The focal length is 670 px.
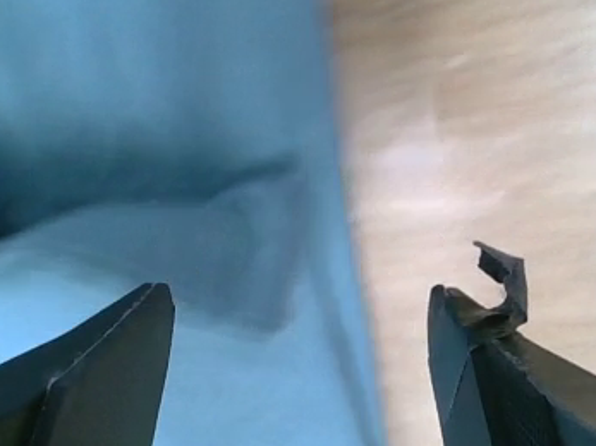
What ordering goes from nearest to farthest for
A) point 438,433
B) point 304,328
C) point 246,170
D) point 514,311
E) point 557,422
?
point 557,422 → point 514,311 → point 246,170 → point 304,328 → point 438,433

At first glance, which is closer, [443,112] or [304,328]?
[443,112]

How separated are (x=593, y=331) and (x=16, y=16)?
0.192 m

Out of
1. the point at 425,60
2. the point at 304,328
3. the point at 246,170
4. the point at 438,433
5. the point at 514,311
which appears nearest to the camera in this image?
the point at 514,311

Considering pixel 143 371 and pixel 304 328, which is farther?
pixel 304 328

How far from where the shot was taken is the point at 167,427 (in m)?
0.229

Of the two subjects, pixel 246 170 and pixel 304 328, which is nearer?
pixel 246 170

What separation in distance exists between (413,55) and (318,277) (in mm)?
74

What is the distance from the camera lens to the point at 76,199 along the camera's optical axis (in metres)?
0.204

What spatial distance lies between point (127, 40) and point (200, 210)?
0.163 ft

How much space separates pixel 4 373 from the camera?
0.092 m

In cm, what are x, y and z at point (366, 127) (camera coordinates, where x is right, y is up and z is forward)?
(1.9, 2.6, 18.2)

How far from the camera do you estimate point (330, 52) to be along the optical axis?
0.173 m

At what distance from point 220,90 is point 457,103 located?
0.208 ft

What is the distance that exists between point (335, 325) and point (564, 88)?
9.9cm

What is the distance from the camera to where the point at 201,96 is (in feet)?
0.604

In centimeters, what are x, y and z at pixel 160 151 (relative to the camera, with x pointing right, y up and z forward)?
(-3.9, 2.0, 19.3)

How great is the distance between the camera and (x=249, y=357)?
0.706 feet

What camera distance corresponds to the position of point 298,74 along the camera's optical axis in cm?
17.8

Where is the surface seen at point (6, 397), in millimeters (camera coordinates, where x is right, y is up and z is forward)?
(-36, -21, 83)

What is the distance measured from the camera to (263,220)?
0.193 m

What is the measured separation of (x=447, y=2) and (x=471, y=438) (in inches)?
4.07

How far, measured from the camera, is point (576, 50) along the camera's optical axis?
163 mm
